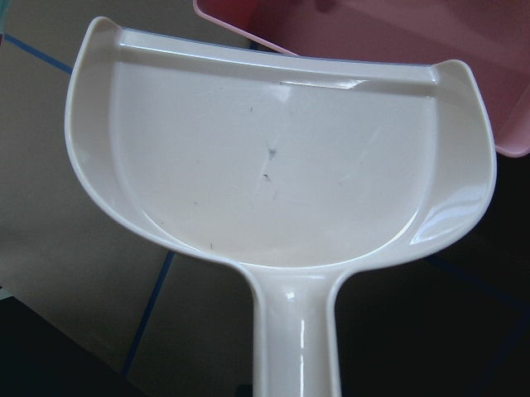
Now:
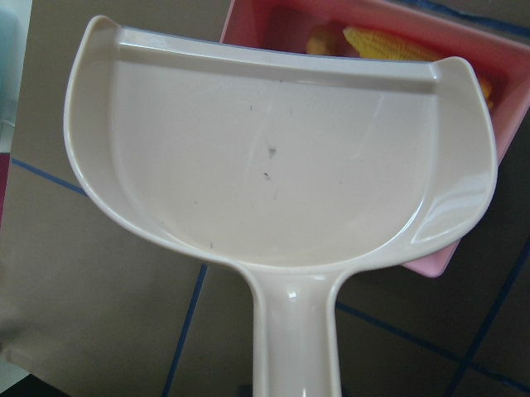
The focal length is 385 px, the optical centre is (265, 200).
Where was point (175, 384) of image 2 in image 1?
[157, 308]
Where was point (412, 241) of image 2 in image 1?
moved
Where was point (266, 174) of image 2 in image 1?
moved
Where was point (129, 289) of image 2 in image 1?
hidden
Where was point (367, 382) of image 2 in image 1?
[391, 323]
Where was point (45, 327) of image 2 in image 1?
[19, 232]
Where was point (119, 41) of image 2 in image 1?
moved
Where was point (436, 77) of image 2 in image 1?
moved
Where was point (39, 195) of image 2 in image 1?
[26, 72]
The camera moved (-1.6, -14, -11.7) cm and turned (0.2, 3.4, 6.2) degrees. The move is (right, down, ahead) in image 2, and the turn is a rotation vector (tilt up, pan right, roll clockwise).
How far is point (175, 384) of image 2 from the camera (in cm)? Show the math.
Match in image 1: (157, 308)
Lens distortion: small
Corrected for the turn = (157, 308) rotated by (-0.2, -3.4, -6.2) degrees = (145, 324)
Shift in y = 324 - 384 = -60 px
Pixels from centre = 324 - 200 = 124 px
Depth = (focal length * move down - pixels from centre * move ahead) / shift = (385 * (-14) - 124 * (-11.7)) / (-60) = (-5390 - (-1450.8)) / (-60) = -3939.2 / (-60) = 65.7 cm
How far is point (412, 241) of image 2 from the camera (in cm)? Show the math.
Match in image 1: it moved, so can't triangulate
Estimated depth ≈ 19.6 cm
